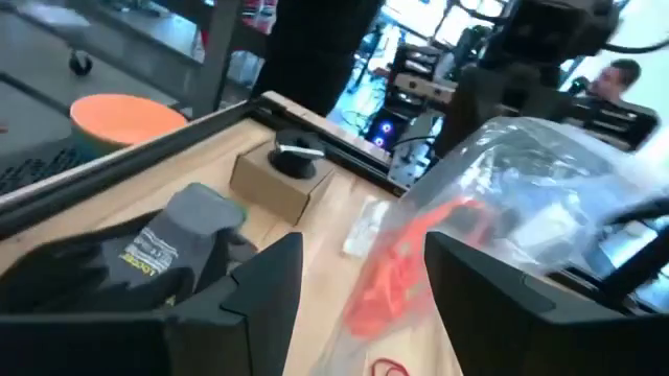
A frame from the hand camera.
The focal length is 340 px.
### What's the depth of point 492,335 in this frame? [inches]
2.8

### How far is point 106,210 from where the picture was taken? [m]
0.333

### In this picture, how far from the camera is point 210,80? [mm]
1210

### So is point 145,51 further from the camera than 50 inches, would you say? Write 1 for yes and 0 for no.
1

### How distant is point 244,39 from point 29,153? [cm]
84.1

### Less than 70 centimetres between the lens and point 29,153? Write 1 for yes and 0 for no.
1

